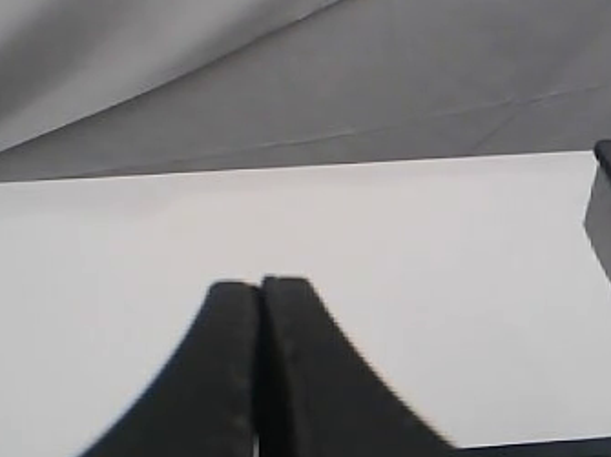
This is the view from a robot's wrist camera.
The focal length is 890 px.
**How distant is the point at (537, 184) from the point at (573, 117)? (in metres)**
0.351 m

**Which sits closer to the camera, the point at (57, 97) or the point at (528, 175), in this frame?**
The point at (528, 175)

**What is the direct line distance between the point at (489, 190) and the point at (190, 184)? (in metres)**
0.152 m

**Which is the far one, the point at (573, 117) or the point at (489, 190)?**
The point at (573, 117)

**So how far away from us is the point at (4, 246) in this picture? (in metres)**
0.427 m

